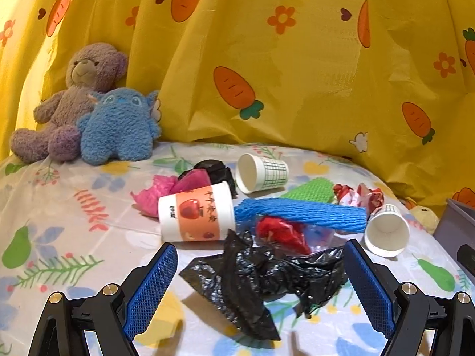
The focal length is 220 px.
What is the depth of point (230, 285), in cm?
14.5
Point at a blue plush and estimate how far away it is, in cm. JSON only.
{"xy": [121, 124], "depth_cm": 38.3}
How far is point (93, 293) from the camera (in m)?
0.151
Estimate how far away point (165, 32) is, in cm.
41.0
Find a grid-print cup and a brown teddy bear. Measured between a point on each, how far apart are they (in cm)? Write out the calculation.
Grid-print cup: at (260, 171), depth ≈ 35.6 cm
Brown teddy bear: at (80, 99), depth ≈ 39.6 cm
Difference in the image plane ≈ 50.2 cm
Depth difference = 39.6 - 35.6 = 4.0 cm
Straight-line distance = √(difference in the image plane² + depth difference²) = √(50.2² + 4.0²) = 50.4 cm
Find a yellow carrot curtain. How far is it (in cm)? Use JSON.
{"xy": [299, 62], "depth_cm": 46.3}
